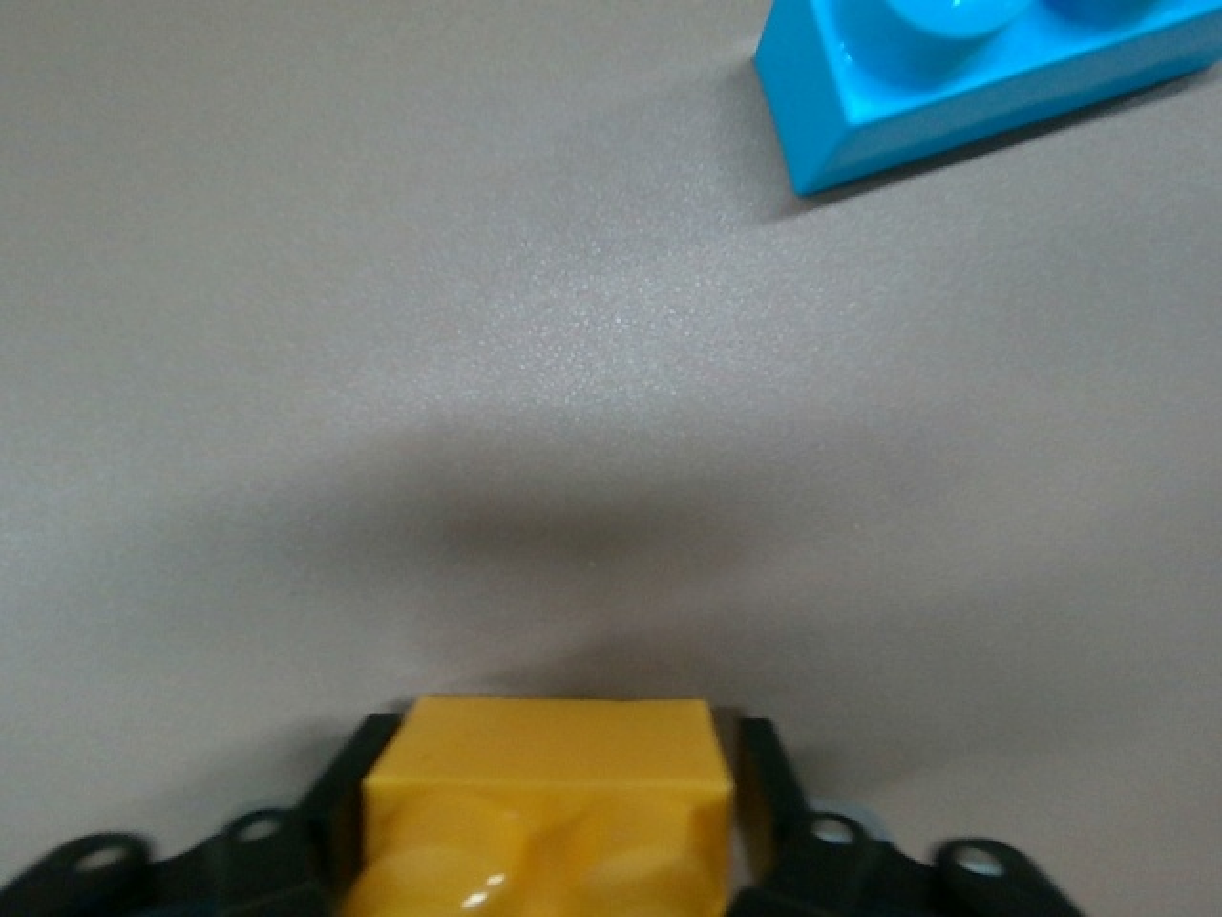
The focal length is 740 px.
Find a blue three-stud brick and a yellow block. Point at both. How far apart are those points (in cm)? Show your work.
Blue three-stud brick: pixel (875, 85), depth ≈ 11.7 cm
Yellow block: pixel (506, 807), depth ≈ 12.2 cm
Difference in the image plane ≈ 13.1 cm
Depth difference = 12.2 - 11.7 = 0.5 cm
Straight-line distance = √(difference in the image plane² + depth difference²) = √(13.1² + 0.5²) = 13.1 cm
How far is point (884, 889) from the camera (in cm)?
10.4
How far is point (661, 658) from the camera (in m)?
0.159
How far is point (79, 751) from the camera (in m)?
0.157
